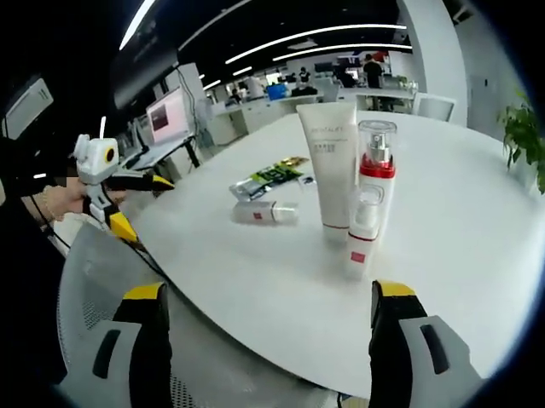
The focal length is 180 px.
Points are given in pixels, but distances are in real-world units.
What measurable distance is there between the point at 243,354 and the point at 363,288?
0.169m

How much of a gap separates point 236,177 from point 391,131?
1.466ft

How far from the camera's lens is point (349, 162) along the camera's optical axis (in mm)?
173

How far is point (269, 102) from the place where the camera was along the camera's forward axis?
8.184 feet

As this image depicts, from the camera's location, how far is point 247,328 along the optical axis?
178 millimetres

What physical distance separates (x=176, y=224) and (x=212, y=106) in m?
3.722

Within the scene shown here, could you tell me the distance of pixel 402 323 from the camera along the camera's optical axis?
0.166 ft

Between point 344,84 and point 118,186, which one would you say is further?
point 344,84

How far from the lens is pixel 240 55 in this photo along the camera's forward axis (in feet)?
13.207

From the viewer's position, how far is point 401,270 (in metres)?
0.180

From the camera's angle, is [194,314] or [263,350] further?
[194,314]

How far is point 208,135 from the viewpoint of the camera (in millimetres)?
3784

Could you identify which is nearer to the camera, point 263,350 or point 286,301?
point 263,350

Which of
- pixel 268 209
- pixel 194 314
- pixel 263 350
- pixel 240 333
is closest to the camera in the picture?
pixel 263 350

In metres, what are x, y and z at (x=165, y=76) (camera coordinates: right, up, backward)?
(-0.428, 0.518, -0.494)

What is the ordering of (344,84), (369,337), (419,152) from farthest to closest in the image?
(344,84) → (419,152) → (369,337)

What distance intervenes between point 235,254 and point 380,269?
220 mm

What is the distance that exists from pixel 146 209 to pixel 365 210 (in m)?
0.666

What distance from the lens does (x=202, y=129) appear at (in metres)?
3.703

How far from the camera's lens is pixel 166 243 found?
13.97 inches

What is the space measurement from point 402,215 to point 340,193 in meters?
0.152

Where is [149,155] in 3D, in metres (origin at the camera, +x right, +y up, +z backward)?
(-0.584, 0.235, -0.697)

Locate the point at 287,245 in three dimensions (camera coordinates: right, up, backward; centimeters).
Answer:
(2.4, -6.4, -27.3)
